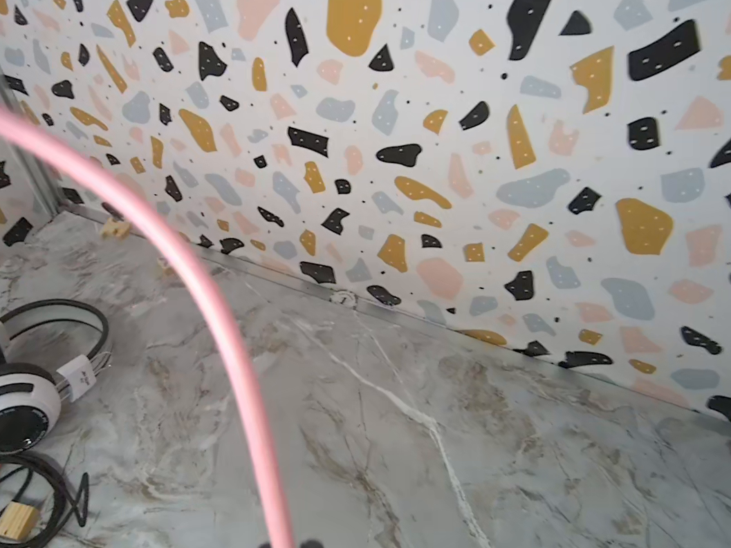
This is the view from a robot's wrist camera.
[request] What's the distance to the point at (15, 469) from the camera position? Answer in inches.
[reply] 17.6 inches
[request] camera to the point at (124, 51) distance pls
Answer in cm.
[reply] 55.3 centimetres
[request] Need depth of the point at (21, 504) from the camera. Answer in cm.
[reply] 42.7 centimetres
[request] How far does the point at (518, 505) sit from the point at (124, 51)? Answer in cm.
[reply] 65.5 centimetres
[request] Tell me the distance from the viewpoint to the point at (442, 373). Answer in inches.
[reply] 22.6 inches
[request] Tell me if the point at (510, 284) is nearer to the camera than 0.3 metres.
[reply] No
